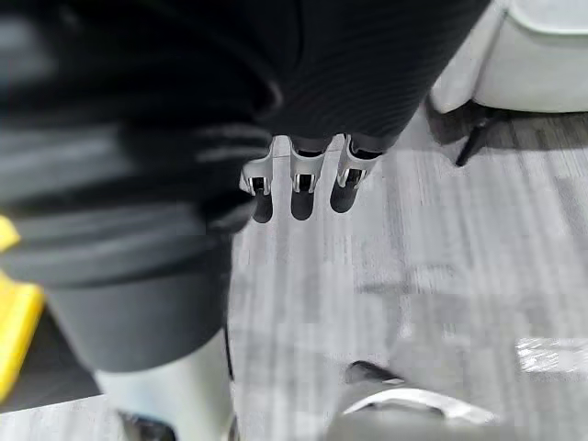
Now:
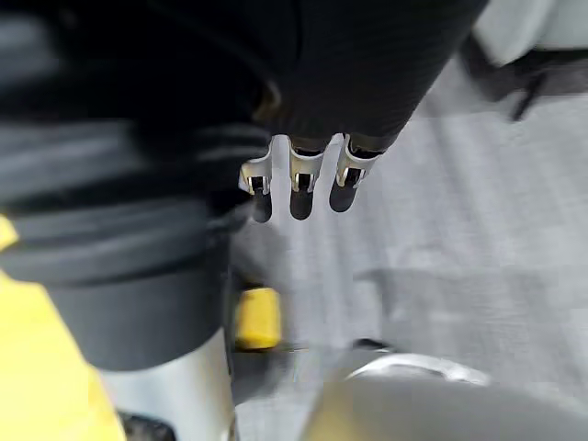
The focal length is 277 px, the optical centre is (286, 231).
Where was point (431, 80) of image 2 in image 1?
on the gripper
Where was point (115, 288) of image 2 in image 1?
on the gripper
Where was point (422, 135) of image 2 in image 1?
hidden
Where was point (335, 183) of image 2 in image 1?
on the gripper
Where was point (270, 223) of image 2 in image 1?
hidden
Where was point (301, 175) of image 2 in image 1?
on the gripper
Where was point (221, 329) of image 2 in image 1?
on the gripper
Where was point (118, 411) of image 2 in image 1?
on the gripper
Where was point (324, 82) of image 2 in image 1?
on the gripper
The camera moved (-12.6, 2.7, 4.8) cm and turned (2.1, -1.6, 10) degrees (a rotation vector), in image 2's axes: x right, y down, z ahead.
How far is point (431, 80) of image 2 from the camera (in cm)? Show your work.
Same point in image 1: it moves with the camera, so can't triangulate
Estimated depth: about 6.6 cm
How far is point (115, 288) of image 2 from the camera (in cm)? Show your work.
Same point in image 1: it moves with the camera, so can't triangulate
Estimated depth: about 4.7 cm
